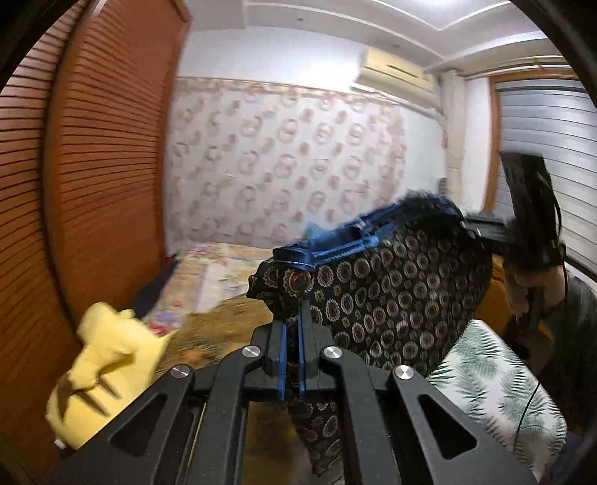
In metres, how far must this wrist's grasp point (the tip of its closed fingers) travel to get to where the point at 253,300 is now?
0.220

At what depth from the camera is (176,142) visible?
183.7 centimetres

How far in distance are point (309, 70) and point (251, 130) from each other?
831 millimetres

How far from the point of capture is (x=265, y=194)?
2.054 metres

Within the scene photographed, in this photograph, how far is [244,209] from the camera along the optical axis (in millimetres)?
2071

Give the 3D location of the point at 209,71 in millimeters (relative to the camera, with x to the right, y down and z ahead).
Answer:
(-807, -1736, 1629)

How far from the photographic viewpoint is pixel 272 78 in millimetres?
1705

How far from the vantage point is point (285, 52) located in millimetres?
1599

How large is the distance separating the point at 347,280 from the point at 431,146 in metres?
2.562

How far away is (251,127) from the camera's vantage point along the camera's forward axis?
186.8 cm

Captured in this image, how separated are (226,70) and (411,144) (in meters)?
1.972

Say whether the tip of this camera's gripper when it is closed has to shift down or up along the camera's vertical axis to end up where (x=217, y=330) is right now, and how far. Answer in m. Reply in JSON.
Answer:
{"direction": "down", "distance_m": 0.075}

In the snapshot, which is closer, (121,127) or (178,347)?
(178,347)

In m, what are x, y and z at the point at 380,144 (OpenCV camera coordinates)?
(0.843, -1.019, 1.936)

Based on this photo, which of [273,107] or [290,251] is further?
[273,107]

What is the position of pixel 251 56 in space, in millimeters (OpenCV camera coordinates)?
(-389, -1860, 1600)

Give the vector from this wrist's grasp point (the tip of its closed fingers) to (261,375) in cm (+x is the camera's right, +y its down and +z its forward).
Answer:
(-1.1, 0.8, -6.0)

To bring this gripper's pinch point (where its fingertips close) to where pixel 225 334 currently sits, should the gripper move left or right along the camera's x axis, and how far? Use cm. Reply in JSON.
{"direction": "left", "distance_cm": 9.0}

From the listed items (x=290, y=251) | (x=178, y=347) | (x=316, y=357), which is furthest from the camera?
(x=178, y=347)

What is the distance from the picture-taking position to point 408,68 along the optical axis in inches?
58.67

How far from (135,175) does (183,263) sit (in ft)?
1.669

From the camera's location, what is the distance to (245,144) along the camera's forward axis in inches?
75.35

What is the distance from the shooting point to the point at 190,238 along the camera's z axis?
213.1 centimetres

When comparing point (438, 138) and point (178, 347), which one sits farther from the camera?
point (438, 138)

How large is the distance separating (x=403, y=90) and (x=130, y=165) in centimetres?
226.2

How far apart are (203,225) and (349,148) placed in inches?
61.38

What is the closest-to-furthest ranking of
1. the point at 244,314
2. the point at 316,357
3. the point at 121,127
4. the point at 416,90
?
the point at 316,357 → the point at 244,314 → the point at 121,127 → the point at 416,90
